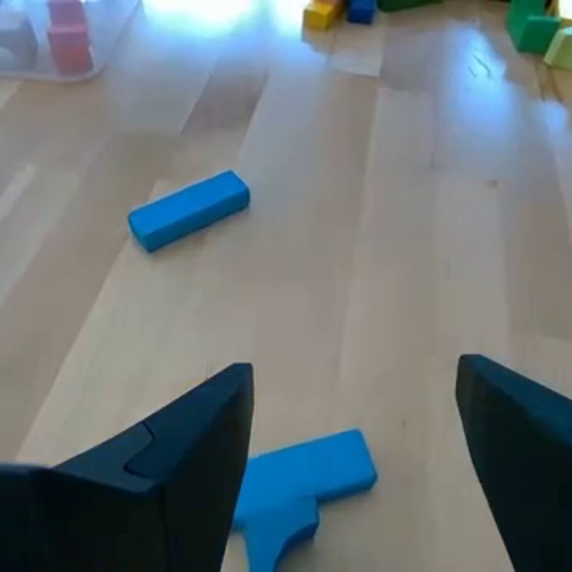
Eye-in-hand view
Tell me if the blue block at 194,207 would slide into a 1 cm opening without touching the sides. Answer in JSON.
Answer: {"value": false}
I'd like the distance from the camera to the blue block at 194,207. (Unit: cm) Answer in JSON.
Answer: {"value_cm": 32.0}
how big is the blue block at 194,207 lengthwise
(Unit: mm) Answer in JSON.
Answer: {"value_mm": 77}
